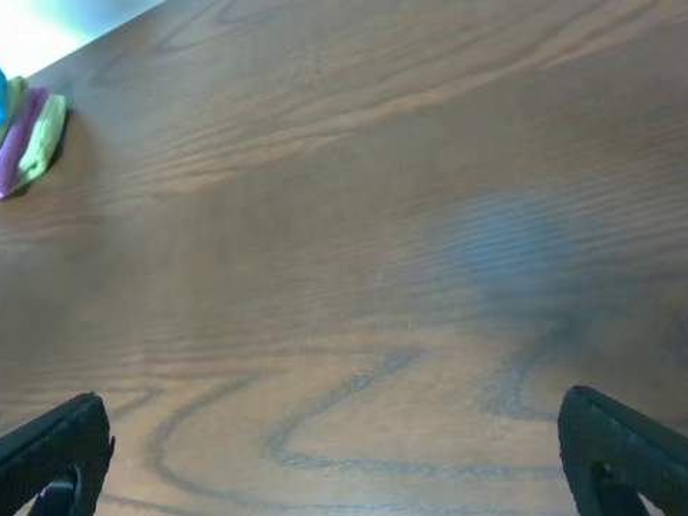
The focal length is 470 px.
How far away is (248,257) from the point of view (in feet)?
1.17

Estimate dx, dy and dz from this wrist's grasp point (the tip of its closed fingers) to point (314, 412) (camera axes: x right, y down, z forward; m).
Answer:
(-0.014, 0.059, 0.187)

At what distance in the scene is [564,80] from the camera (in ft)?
1.02

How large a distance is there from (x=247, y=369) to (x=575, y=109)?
0.27m

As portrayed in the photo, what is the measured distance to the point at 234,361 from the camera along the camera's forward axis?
1.050ft

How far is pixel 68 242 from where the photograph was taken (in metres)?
0.46

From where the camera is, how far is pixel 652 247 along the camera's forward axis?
24.7 centimetres

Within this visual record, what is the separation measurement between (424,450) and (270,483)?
9.6cm

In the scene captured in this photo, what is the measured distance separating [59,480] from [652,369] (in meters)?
0.24

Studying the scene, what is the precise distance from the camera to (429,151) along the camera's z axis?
0.33 meters

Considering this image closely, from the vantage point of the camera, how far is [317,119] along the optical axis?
38.9cm

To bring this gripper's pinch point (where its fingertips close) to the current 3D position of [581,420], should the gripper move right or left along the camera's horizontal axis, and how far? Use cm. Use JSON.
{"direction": "right", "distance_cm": 4.9}

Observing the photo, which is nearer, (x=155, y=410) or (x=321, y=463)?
(x=321, y=463)

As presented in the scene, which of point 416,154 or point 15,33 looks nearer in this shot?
point 416,154

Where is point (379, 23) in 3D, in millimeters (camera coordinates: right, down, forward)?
(31, -207, 410)

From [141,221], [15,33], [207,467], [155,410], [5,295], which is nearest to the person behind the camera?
[207,467]

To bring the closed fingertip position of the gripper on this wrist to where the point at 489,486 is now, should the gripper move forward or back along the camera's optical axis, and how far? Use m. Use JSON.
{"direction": "forward", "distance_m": 0.135}

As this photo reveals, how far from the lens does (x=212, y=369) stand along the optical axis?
0.32 metres

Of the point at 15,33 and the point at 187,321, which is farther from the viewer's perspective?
the point at 15,33

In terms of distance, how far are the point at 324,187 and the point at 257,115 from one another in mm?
123

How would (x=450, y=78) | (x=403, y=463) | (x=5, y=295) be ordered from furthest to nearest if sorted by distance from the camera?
(x=5, y=295) > (x=450, y=78) > (x=403, y=463)

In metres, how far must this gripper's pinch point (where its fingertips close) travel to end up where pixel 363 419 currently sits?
0.18

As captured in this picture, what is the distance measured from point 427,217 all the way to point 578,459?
22.7 cm

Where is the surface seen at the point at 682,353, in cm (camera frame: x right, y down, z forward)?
(15.8, 4.5, 22.2)

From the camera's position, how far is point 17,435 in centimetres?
7.2

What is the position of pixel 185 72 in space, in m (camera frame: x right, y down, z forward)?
(-0.177, -0.207, 0.508)

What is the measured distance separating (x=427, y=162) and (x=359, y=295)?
10.6 centimetres
